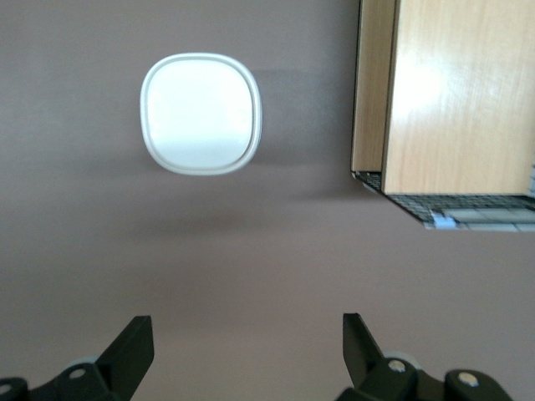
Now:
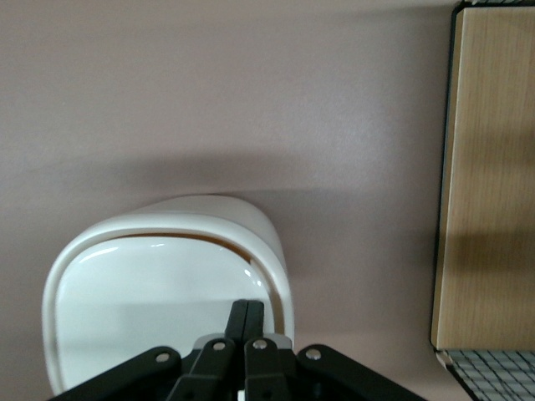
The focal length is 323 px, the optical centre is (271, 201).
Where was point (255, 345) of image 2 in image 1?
on the gripper
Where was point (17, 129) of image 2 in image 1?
[93, 27]
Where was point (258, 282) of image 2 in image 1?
[240, 83]
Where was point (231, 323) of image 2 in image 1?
on the gripper
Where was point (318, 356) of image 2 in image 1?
on the gripper
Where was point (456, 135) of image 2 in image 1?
[362, 33]
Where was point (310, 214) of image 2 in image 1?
[276, 86]
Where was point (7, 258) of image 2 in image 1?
[86, 114]
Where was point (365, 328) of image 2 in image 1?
[310, 162]
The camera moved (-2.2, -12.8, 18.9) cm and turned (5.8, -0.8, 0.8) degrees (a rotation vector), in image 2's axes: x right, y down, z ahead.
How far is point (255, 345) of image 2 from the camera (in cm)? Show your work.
Same point in image 1: it moves with the camera, so can't triangulate
Depth ≈ 10.9 cm
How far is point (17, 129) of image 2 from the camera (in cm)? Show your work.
Same point in image 1: (93, 27)
Lens distortion: small
Corrected for the turn = (93, 27) rotated by (-5.8, 0.8, -0.8) degrees = (105, 71)
Shift in x = 105 − 17 = 88 px
Pixels from centre = 105 − 271 = -166 px
Depth = (focal length × move right − pixels from centre × move ahead) / shift = (323 × (-2.2) − (-166) × 18.9) / 88 = (-710.6 − (-3137.4)) / 88 = 2426.8 / 88 = 27.6 cm
